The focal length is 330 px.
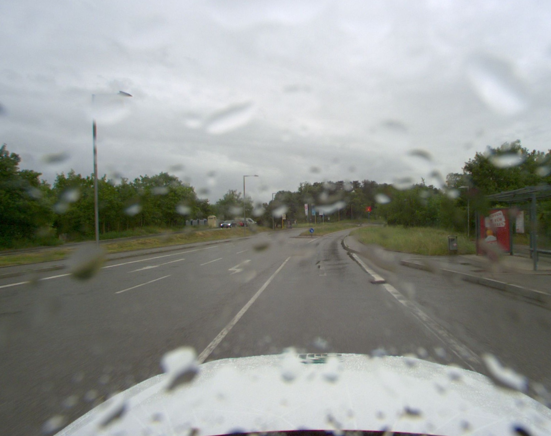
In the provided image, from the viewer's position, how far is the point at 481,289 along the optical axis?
285 inches

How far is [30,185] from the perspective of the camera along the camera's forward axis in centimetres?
2352

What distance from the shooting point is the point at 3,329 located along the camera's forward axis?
548cm

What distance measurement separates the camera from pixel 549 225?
1772 cm

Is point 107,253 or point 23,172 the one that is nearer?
point 107,253

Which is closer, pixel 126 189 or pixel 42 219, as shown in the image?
pixel 42 219

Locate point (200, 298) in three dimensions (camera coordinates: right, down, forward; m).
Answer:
(-1.61, 1.76, 7.56)

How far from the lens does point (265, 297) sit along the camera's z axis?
24.7 feet

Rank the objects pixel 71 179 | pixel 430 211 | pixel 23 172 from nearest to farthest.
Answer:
pixel 23 172, pixel 71 179, pixel 430 211

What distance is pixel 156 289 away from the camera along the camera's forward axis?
8.64 m

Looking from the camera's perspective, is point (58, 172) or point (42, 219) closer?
point (42, 219)

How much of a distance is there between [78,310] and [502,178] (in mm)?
32948

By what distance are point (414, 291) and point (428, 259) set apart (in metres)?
5.60

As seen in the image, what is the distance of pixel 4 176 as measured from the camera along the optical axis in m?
21.4

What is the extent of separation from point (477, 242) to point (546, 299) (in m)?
8.20

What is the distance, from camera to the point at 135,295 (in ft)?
26.2

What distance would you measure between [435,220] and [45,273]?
42.8 m

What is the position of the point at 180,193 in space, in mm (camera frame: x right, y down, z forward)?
(-13412, -3515, 50586)

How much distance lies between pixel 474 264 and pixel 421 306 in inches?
224

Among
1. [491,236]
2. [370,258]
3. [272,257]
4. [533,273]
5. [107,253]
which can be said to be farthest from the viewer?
[107,253]

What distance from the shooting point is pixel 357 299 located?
694 centimetres

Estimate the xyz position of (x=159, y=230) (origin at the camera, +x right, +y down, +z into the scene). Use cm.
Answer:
(-1376, 151, 4214)

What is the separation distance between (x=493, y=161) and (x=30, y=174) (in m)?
36.5
